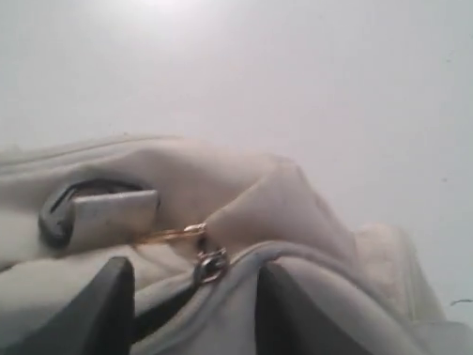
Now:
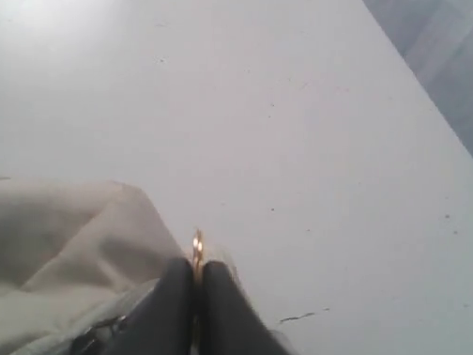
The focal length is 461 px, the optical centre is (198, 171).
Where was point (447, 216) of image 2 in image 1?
out of view
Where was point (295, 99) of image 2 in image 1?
[466, 50]
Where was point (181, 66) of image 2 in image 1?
[332, 19]
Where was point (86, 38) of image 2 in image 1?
out of view
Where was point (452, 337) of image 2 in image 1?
out of view
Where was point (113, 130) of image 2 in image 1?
[261, 90]
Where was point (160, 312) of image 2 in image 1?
on the gripper
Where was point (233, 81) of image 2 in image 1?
[391, 33]
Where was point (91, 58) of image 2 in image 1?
[237, 16]
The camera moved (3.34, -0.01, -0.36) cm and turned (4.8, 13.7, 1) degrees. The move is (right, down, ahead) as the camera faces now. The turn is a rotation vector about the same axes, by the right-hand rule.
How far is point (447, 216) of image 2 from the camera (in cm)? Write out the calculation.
Same point in image 1: out of view, so can't triangulate
Depth by eye ~ 42.9 cm
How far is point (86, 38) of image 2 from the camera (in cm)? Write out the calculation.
Same point in image 1: out of view, so can't triangulate
Depth by eye ~ 48.0 cm
